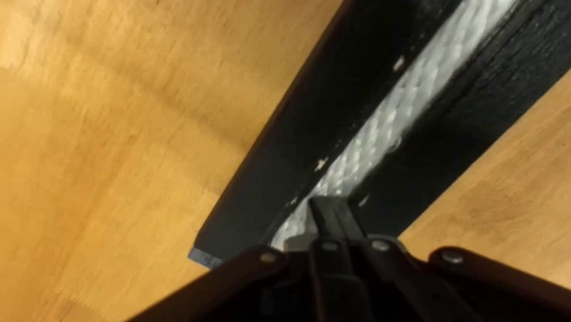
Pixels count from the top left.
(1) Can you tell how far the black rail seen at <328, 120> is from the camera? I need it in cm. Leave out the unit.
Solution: 15.4
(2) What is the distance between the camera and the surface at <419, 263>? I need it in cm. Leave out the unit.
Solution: 12.4
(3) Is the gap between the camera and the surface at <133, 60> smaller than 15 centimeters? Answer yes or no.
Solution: No.
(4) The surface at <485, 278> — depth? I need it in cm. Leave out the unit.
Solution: 11.4
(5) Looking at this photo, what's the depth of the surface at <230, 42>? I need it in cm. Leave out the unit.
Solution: 19.9
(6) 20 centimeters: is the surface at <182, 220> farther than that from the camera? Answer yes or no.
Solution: Yes.
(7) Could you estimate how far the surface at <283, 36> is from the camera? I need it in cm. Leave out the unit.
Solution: 19.6
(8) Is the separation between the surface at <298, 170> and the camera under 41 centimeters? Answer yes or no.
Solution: Yes.
